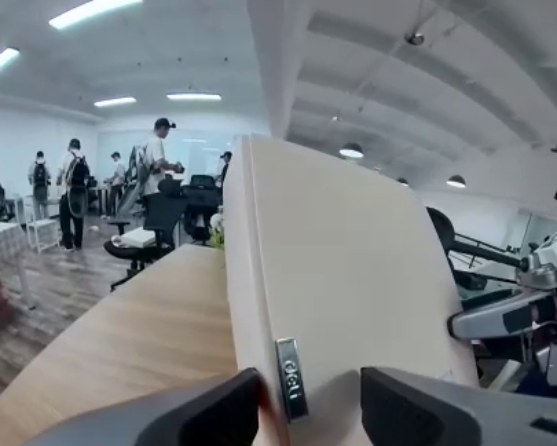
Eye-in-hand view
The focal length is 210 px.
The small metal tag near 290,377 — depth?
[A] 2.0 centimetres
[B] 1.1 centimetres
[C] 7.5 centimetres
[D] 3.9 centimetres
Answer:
[C] 7.5 centimetres
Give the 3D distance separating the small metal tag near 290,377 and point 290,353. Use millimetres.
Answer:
11 millimetres
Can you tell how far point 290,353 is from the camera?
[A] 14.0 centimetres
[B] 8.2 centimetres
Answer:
[B] 8.2 centimetres
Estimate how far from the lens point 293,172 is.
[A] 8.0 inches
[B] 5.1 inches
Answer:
[B] 5.1 inches
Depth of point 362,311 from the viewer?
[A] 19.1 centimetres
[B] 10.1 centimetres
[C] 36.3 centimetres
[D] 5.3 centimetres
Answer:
[B] 10.1 centimetres
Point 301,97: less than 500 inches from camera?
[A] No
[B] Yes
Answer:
[B] Yes
